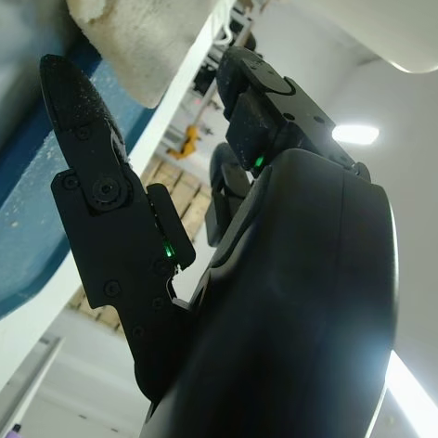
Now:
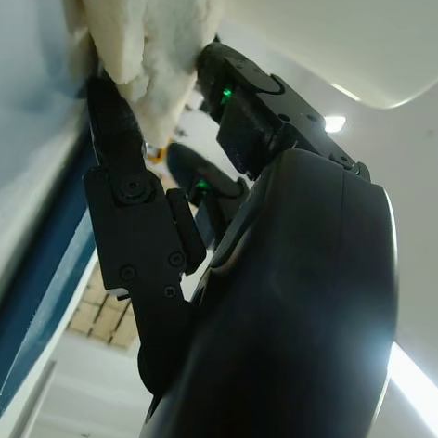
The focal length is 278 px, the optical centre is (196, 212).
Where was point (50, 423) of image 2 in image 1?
[51, 399]
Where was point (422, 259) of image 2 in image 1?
out of view
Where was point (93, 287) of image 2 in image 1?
hidden
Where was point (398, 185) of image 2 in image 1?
[429, 202]
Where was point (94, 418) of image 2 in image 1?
[93, 400]
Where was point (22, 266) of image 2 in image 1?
out of view
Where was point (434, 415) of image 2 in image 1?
out of view
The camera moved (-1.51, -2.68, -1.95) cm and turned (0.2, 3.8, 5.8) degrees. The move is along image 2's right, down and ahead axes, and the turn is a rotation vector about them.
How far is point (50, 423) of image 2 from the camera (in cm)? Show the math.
In image 1: (51, 399)
Lens distortion: small
With the camera's turn undone = (51, 399) rotated by (-0.2, -3.8, -5.8) degrees = (47, 422)
Disparity in x = 47 - 50 = -3 px, too small to triangulate
Depth ≈ 309.1 cm
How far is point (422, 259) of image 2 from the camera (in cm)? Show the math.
In image 1: out of view, so can't triangulate
Depth ≈ 240.9 cm
